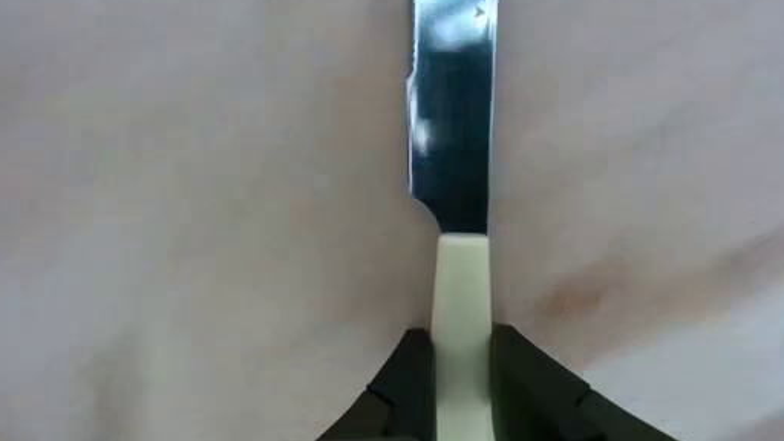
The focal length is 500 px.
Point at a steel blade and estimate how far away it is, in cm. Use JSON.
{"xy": [450, 117], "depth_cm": 9.7}
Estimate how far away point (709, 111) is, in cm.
10.4
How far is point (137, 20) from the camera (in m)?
0.09
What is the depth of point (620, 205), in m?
0.11
